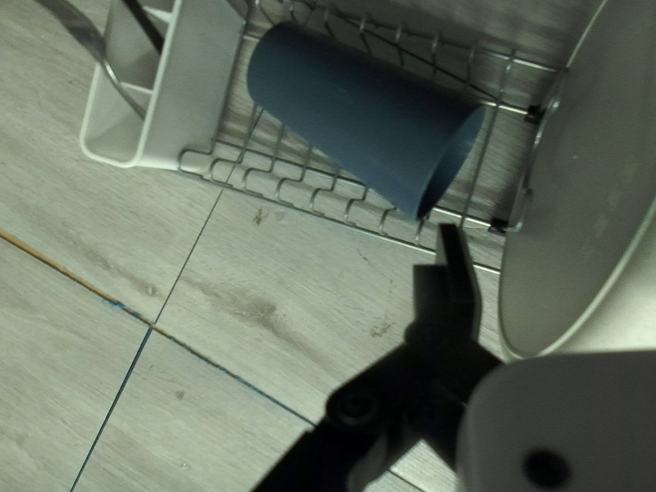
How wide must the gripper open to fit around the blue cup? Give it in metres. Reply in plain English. I'd put it at 0.070 meters.
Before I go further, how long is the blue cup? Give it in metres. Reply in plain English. 0.162 meters or so.
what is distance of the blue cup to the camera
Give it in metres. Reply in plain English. 0.295 meters or so.
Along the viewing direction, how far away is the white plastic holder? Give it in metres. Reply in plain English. Approximately 0.327 meters.
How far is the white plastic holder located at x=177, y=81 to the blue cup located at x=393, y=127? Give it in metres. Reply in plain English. Approximately 0.153 meters.
